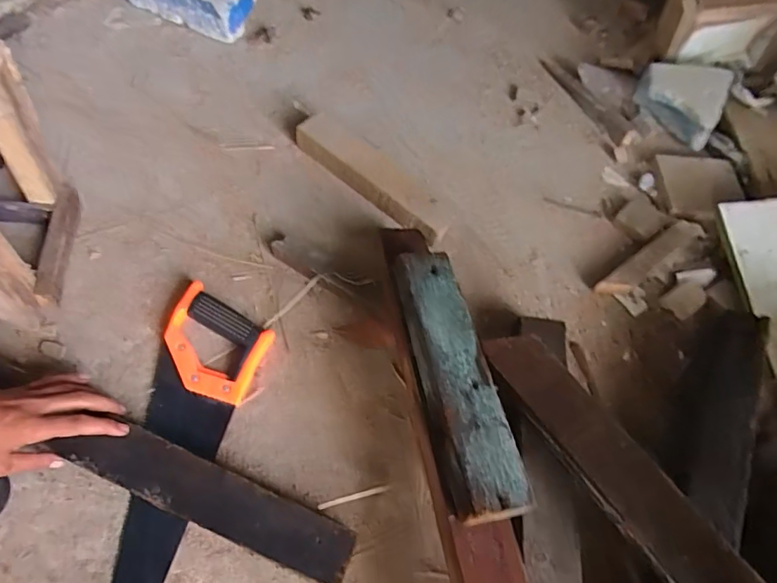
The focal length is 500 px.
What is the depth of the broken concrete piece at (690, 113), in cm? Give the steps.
Endpoints: (638, 82), (722, 115)
True size ≈ 14.9 cm
Size in pixels = √((722 − 638)² + (115 − 82)²) = 90 px
Depth = focal length × true size / size in pixels = 500 × 14.9 / 90 = 82.8 cm
